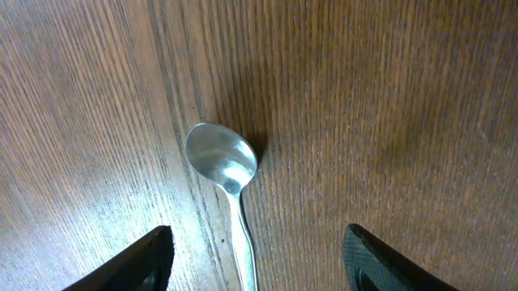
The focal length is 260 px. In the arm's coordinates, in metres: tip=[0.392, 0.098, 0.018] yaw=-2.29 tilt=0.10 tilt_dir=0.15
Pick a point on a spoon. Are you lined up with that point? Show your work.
Spoon: at (222, 157)
Where the gripper would land: (263, 197)
Error right in the picture ≈ -0.016 m
Error up in the picture ≈ 0.022 m
Picture right, in the arm's axes = (cos(yaw), sin(yaw)) = (cos(-2.29), sin(-2.29)) = (-0.659, -0.752)
Picture up, in the arm's axes = (-sin(yaw), cos(yaw)) = (0.752, -0.659)
Move = error right × picture right + error up × picture up = -0.016 × (-0.659, -0.752) + 0.022 × (0.752, -0.659) = (0.027, -0.002) m
Target = tip + move = (0.392, 0.098) + (0.027, -0.002) = (0.419, 0.096) m
Length of the move = √(0.027² + (-0.002)²) = 0.027 m
Lined up (within 0.02 m)? 0.027 ≥ 0.02, so no
